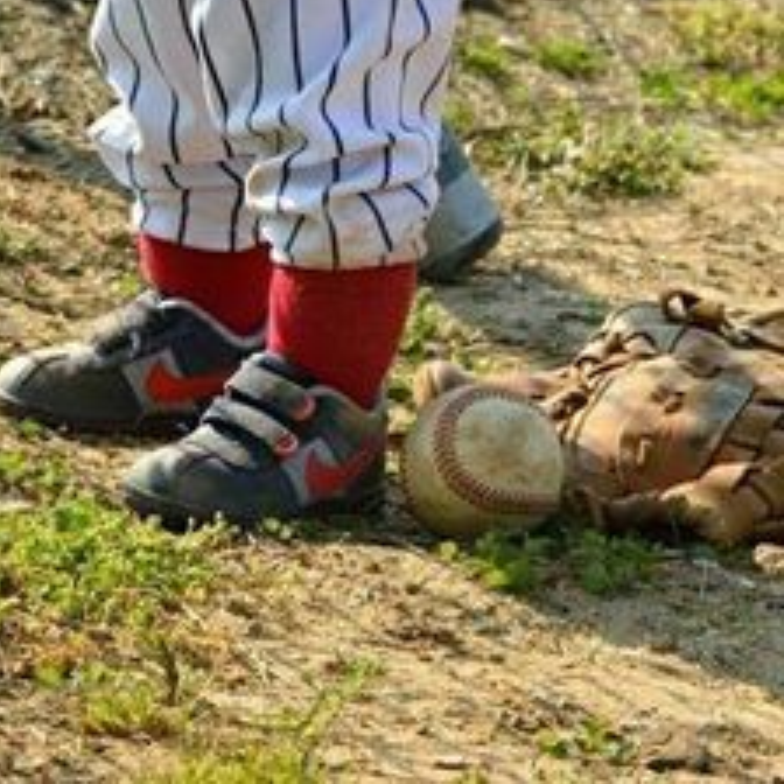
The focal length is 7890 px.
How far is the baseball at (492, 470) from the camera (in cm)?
664.5
